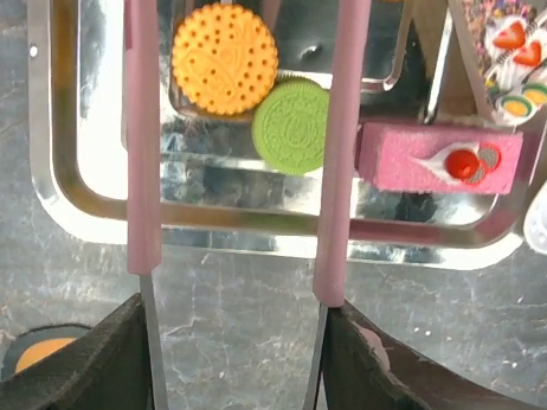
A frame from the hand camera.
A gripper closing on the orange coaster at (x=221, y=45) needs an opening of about 4.7 cm.
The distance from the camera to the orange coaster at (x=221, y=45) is 23.0 cm.
